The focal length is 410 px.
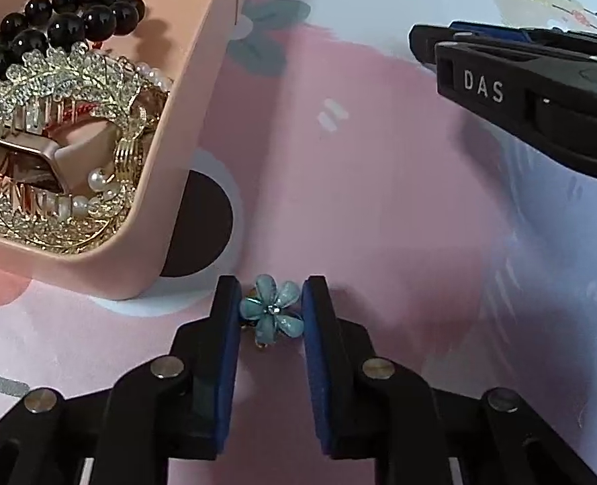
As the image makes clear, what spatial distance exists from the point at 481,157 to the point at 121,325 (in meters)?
0.162

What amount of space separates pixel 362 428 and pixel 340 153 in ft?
0.379

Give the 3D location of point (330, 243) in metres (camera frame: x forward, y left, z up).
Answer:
(0.147, -0.011, -0.001)

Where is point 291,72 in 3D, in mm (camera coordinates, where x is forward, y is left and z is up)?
(173, 2, 76)

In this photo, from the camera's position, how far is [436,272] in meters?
0.150

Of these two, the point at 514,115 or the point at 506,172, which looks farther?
the point at 506,172

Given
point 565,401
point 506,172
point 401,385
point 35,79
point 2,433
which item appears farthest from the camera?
point 506,172

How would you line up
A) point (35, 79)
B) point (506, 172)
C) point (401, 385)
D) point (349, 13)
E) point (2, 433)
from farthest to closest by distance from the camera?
point (349, 13) → point (506, 172) → point (35, 79) → point (401, 385) → point (2, 433)

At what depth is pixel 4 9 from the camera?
5.79 inches

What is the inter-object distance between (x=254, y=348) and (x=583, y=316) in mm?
144

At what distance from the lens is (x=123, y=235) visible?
0.089 m

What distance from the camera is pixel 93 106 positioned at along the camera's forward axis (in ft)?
0.363

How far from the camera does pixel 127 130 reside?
0.383 feet

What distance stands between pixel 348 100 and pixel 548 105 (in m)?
0.103

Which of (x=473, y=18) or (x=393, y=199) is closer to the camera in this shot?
(x=393, y=199)

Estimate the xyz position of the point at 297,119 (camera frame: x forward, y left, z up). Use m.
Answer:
(0.165, 0.000, 0.050)

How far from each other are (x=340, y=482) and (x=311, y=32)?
194mm

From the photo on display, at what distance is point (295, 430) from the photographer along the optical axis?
124 mm

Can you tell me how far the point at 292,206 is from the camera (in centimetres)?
15.0

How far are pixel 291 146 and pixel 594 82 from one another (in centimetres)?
11.3

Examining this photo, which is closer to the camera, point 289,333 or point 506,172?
point 289,333

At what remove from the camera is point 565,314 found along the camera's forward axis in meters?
0.152

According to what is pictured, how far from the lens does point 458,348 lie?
14.1cm
